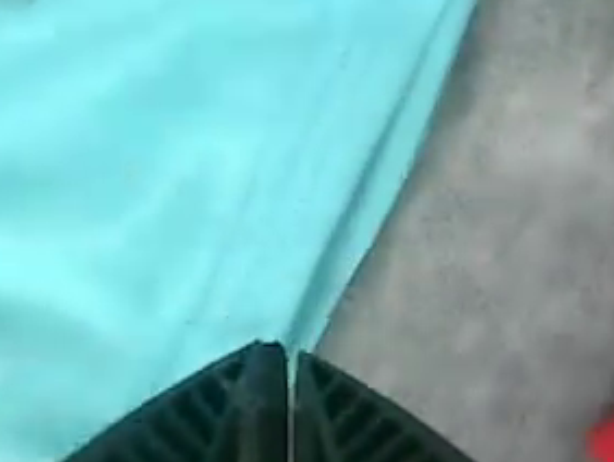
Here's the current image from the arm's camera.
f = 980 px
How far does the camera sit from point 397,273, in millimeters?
around 209 millimeters
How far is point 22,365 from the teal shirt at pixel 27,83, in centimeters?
around 6.6 centimeters
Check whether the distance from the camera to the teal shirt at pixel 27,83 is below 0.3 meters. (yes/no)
yes
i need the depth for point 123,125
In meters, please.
around 0.188 meters
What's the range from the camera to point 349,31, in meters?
around 0.175 meters
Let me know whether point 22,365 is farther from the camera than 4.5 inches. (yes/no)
yes
